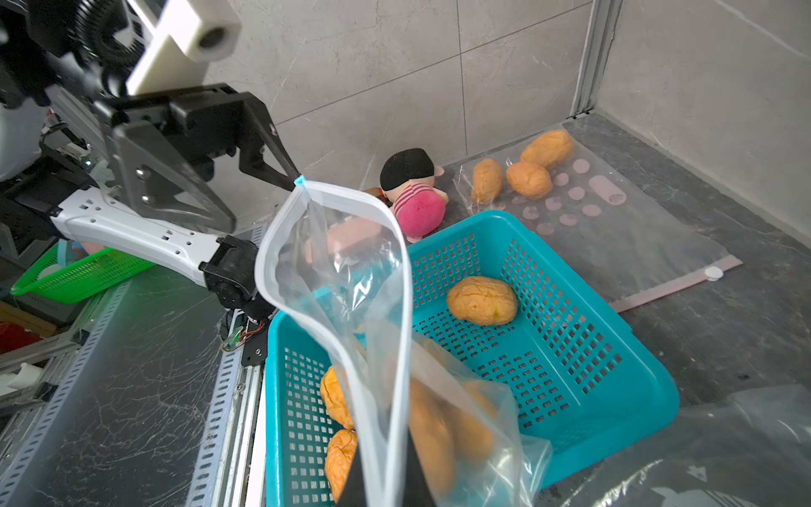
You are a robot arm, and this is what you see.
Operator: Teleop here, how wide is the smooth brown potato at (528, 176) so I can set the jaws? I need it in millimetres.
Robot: 75
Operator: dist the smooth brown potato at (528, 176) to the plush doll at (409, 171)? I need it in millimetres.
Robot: 212
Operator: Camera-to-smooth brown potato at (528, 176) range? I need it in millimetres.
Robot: 491
